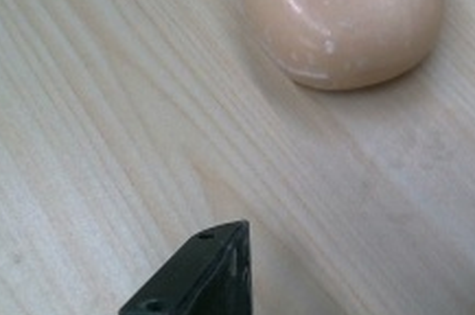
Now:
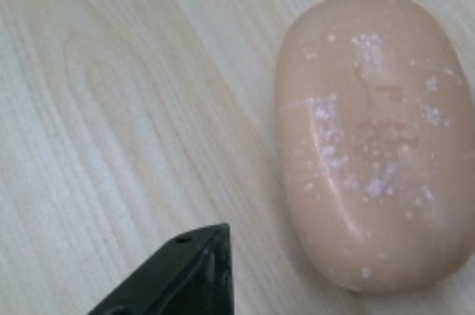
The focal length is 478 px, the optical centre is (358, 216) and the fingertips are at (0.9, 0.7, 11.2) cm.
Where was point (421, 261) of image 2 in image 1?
[384, 26]
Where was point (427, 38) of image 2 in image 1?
out of view
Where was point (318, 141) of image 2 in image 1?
out of view
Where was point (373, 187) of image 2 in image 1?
out of view
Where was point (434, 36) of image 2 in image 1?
out of view
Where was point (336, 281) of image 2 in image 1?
[300, 71]
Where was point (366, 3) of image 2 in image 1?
out of view
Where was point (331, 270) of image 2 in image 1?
[294, 54]
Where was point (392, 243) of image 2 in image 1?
[353, 9]
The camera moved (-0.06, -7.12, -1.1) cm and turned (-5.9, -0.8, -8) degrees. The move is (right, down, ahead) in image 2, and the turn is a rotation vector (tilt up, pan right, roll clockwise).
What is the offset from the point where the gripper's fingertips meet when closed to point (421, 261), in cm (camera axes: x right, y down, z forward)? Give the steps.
Match in image 1: (384, 26)
Lens distortion: small
Without the rotation = (384, 26) rotated by (5.9, 0.8, 8) degrees = (423, -27)
Parallax in y = -27 - 261 = -288 px
Pixels from centre = -27 - 216 = -243 px
Depth = (focal length * move down - pixels from centre * move ahead) / parallax = (478 * (-7.12) - (-243) * (-1.1)) / (-288) = (-3403.36 - 267.3) / (-288) = -3670.66 / (-288) = 12.7 cm
Right of the camera = (x - centre x) * depth / focal length = (421 - 358) * 12.7 / 478 = 1.7 cm
Down from the camera = (y - centre y) * depth / focal length = (261 - 216) * 12.7 / 478 = 1.2 cm
Offset = (right, down, depth) - fingertips = (1.7, 1.2, 12.7) - (0.9, 0.7, 11.2) = (0.8, 0.5, 1.5) cm
Between the fingers? maybe
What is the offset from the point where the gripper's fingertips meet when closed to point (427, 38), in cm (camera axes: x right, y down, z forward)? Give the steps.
Match in image 1: out of view, so can't triangulate
Depth by eye ≈ 14.0 cm
Right of the camera = (x - centre x) * depth / focal length = (427 - 358) * 14.0 / 478 = 2.0 cm
Down from the camera = (y - centre y) * depth / focal length = (38 - 216) * 14.0 / 478 = -5.2 cm
Offset = (right, down, depth) - fingertips = (2.0, -5.2, 14.0) - (0.9, 0.7, 11.2) = (1.1, -5.9, 2.8) cm
Between the fingers? no
